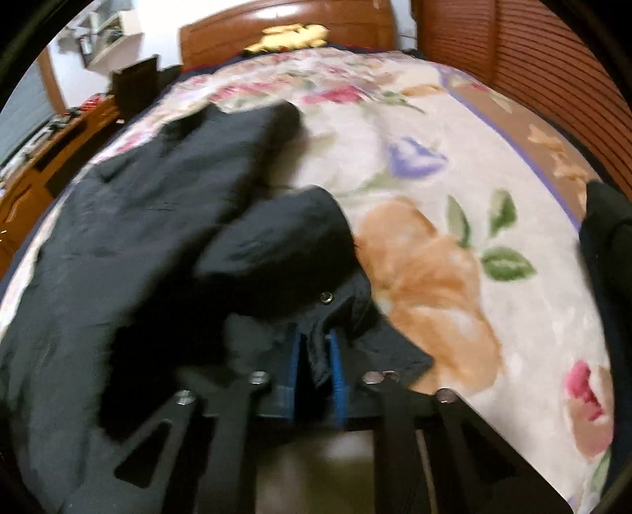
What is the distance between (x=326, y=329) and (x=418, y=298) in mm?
56

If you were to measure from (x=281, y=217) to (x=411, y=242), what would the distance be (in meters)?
0.08

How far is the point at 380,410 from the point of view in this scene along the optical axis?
0.06m

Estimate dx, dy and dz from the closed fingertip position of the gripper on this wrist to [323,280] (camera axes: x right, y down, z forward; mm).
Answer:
(4, -27, 3)

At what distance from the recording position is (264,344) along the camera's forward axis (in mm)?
116

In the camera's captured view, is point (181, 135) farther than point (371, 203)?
Yes

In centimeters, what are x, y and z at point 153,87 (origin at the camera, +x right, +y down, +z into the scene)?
(-88.1, -95.7, 89.0)

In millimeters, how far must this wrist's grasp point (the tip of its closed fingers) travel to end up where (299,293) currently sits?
22

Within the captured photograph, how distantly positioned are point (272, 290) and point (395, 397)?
0.08 meters

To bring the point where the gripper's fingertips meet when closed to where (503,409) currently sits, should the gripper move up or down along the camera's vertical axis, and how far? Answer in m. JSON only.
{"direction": "down", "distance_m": 0.041}

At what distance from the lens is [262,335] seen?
12.0 cm

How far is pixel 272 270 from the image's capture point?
12.6 centimetres

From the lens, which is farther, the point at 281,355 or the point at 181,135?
the point at 181,135

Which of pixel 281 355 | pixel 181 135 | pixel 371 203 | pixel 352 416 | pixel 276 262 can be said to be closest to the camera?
pixel 352 416

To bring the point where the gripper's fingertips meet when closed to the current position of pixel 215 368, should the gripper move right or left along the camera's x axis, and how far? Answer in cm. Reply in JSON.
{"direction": "left", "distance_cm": 5.1}

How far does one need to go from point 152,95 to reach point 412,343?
1550mm

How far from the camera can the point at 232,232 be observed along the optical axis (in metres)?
0.14

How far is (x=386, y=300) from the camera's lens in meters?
0.14

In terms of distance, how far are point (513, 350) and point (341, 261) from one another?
11.6cm

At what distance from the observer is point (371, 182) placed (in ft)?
0.64

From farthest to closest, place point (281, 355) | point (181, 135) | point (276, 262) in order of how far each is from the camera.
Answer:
point (181, 135), point (276, 262), point (281, 355)

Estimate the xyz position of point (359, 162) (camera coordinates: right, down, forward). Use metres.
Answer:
(0.041, -0.092, 0.215)

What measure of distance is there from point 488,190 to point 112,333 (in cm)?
29.7

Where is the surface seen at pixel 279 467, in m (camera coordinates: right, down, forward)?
(-0.016, 0.095, 0.085)

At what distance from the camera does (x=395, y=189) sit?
0.19 meters

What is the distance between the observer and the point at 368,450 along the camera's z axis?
0.09m

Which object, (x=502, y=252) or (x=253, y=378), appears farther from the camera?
(x=502, y=252)
